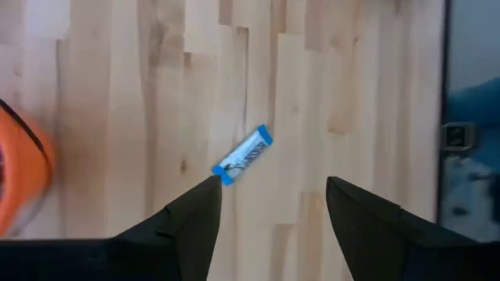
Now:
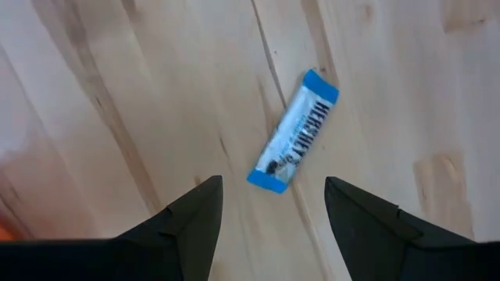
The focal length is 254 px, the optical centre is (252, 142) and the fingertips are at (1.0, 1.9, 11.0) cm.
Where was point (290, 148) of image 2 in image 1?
[241, 159]
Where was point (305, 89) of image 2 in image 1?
[258, 132]
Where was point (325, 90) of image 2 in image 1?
[267, 137]
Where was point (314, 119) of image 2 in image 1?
[257, 149]
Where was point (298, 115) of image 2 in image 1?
[250, 144]
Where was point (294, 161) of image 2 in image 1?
[240, 168]
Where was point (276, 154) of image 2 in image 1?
[233, 160]
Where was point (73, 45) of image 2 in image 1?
[148, 64]
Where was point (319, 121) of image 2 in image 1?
[259, 151]
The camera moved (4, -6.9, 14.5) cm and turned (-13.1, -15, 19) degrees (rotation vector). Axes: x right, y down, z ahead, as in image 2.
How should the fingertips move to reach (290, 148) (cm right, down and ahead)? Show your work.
Same point in image 1: (241, 159)
Lens distortion: small
Without the rotation = (241, 159) rotated by (13.1, 15, -19) degrees = (304, 92)
Shift in y = 92 - 148 = -56 px
Pixels from centre = 92 - 142 = -50 px
Depth = (focal length * move down - pixels from centre * move ahead) / shift = (254 * (-6.9) - (-50) * 14.5) / (-56) = (-1752.6 - (-725)) / (-56) = -1027.6 / (-56) = 18.3 cm
Right of the camera = (x - centre x) * depth / focal length = (290 - 252) * 18.3 / 254 = 2.7 cm
Down from the camera = (y - centre y) * depth / focal length = (148 - 142) * 18.3 / 254 = 0.4 cm
Offset = (right, down, depth) - fingertips = (2.7, 0.4, 18.3) - (1.0, 1.9, 11.0) = (1.7, -1.5, 7.3) cm
Between the fingers? no
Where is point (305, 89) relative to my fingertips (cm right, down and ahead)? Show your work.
Same point in image 1: (258, 132)
Lens distortion: small
Without the rotation = (258, 132) rotated by (13.1, 15, -19) degrees = (313, 58)
Shift in y = 58 - 89 = -31 px
Pixels from centre = 58 - 142 = -84 px
Depth = (focal length * move down - pixels from centre * move ahead) / shift = (254 * (-6.9) - (-84) * 14.5) / (-31) = (-1752.6 - (-1218)) / (-31) = -534.6 / (-31) = 17.2 cm
Right of the camera = (x - centre x) * depth / focal length = (305 - 252) * 17.2 / 254 = 3.6 cm
Down from the camera = (y - centre y) * depth / focal length = (89 - 142) * 17.2 / 254 = -3.6 cm
Offset = (right, down, depth) - fingertips = (3.6, -3.6, 17.2) - (1.0, 1.9, 11.0) = (2.6, -5.5, 6.2) cm
Between the fingers? no
